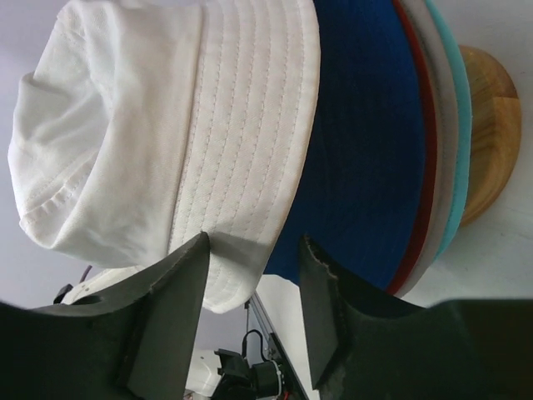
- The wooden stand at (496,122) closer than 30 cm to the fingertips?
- Yes
